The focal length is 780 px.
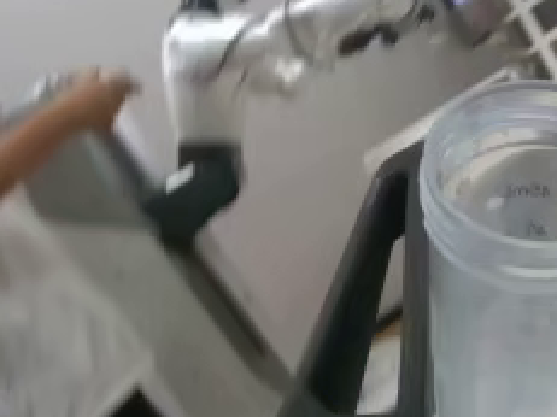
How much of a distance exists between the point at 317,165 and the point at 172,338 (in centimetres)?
137.9

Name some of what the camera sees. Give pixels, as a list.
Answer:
- emptied test tube (529, 329)

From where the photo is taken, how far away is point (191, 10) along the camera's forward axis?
6.079 ft

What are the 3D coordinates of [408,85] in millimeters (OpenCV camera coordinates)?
(512, -480, 3012)

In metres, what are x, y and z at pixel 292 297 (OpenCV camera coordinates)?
(0.075, 0.364, 3.257)

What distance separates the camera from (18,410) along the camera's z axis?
1316 mm

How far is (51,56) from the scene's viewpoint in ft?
9.977

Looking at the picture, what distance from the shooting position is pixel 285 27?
1.710m

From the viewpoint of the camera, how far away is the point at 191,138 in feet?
6.159

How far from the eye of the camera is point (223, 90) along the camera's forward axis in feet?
6.043

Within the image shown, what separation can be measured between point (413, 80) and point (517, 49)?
3.923ft

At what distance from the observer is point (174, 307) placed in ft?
6.116

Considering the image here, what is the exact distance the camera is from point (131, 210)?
1.848 meters
